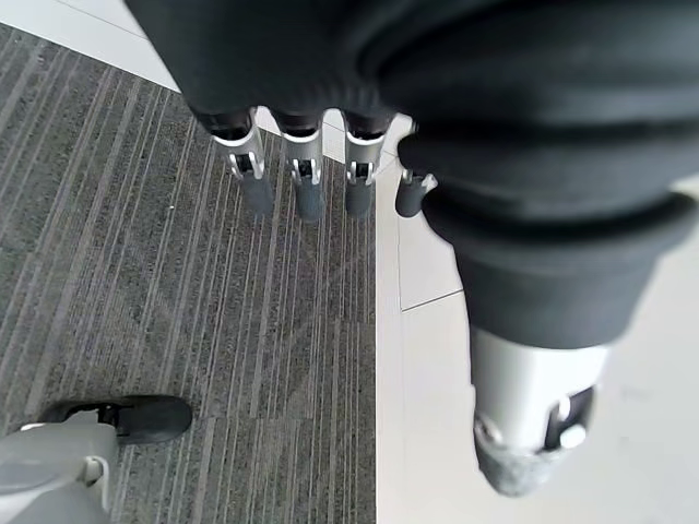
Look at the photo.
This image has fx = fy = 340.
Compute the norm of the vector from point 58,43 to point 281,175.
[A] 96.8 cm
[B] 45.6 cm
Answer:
[B] 45.6 cm
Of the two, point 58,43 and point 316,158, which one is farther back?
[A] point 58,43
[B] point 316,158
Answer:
[A] point 58,43
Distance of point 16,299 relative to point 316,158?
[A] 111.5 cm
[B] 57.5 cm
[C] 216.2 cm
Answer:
[B] 57.5 cm
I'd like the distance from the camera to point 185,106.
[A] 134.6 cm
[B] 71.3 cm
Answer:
[B] 71.3 cm
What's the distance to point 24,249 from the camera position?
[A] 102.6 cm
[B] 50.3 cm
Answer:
[B] 50.3 cm
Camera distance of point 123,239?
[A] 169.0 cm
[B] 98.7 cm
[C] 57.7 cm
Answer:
[C] 57.7 cm
